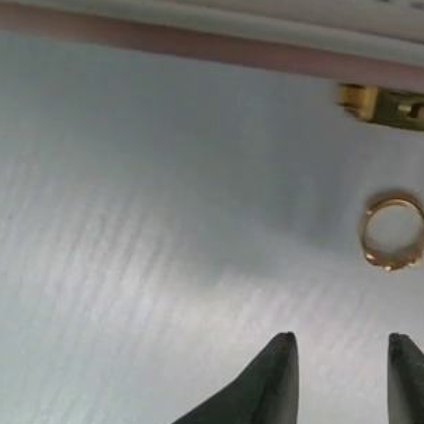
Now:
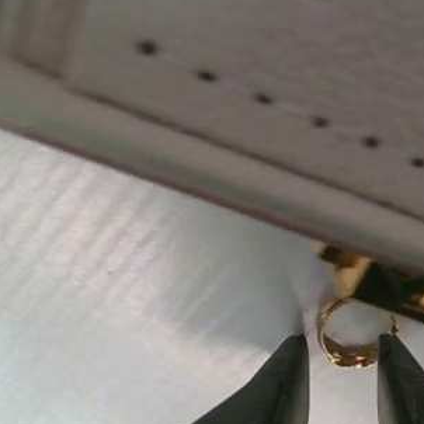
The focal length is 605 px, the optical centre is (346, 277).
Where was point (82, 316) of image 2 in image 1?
[177, 288]
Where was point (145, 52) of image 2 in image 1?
out of view
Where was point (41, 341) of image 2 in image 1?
[149, 318]
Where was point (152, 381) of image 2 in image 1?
[246, 333]
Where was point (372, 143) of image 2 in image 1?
out of view
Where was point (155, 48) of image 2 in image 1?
out of view
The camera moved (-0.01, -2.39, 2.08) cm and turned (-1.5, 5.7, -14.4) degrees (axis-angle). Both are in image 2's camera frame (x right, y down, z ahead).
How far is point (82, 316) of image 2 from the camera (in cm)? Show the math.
Match in image 1: (177, 288)
Lens distortion: small
Corrected for the turn = (177, 288) rotated by (1.5, -5.7, 14.4) degrees = (115, 221)
Shift in y = 221 - 316 = -95 px
Pixels from centre = 221 - 277 = -56 px
Depth = (focal length * move down - pixels from centre * move ahead) / shift = (605 * (-2.39) - (-56) * 2.08) / (-95) = (-1445.95 - (-116.48)) / (-95) = -1329.47 / (-95) = 14.0 cm
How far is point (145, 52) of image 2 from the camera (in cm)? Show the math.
Match in image 1: out of view, so can't triangulate
Depth ≈ 4.1 cm
